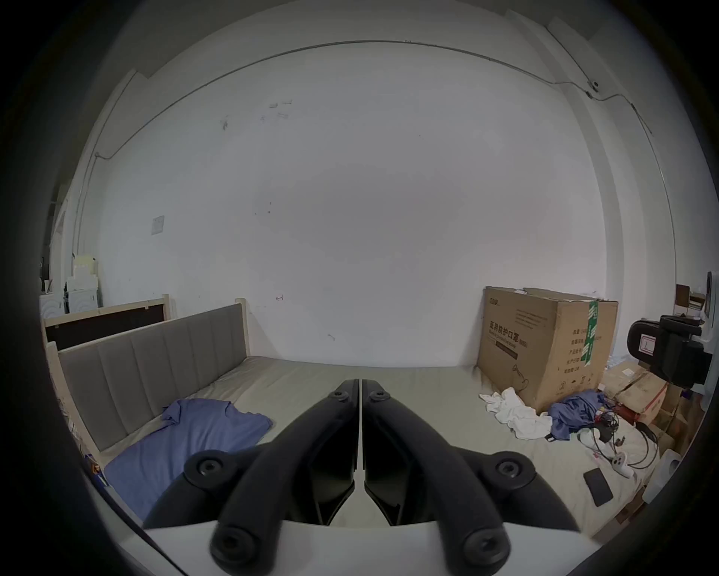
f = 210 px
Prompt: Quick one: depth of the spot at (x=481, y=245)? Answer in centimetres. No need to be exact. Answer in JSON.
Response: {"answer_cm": 113}

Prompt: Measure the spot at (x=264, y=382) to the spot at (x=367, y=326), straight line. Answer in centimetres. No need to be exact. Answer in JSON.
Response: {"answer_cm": 65}

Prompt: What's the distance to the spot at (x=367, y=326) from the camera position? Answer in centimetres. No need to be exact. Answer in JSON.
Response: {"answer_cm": 122}

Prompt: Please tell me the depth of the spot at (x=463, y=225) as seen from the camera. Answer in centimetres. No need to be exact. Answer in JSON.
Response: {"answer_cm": 113}

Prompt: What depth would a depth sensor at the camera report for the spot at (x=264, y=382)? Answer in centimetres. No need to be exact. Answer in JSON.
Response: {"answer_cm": 95}

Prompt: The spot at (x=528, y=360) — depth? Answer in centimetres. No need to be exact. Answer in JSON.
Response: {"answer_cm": 68}

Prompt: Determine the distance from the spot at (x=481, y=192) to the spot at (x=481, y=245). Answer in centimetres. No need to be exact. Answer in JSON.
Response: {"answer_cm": 34}

